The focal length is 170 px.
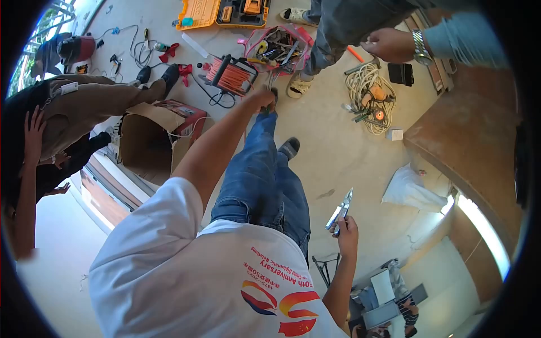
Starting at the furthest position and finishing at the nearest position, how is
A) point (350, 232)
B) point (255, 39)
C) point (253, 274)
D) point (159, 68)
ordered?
point (159, 68) → point (255, 39) → point (350, 232) → point (253, 274)

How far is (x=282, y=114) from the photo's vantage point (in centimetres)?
110.1

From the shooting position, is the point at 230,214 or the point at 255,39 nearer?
the point at 230,214

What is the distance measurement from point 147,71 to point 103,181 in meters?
1.261

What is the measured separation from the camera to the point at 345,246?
40.3 cm

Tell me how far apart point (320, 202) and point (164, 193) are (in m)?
1.450

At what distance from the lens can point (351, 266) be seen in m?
0.373

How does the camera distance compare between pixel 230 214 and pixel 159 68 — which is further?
pixel 159 68

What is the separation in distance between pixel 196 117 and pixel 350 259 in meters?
1.016

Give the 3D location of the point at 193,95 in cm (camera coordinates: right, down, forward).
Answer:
(-48.1, -48.5, 105.4)

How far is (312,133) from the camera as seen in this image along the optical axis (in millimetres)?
1176

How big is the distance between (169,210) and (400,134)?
1493 millimetres

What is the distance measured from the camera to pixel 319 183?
139.2cm

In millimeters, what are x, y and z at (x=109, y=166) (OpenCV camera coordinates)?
(-1513, 6, 1196)

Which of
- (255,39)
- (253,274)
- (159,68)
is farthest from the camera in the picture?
(159,68)

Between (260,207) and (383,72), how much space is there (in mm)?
1272

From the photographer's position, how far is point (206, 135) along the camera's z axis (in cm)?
30.2

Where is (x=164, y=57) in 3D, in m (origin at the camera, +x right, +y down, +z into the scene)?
(-0.691, -0.756, 0.889)

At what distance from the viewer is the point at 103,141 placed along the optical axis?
1.069m

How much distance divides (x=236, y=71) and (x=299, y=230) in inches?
29.26

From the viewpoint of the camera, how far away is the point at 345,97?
1.024 meters

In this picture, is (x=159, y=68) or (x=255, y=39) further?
(x=159, y=68)

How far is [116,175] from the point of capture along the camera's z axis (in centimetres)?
122.0
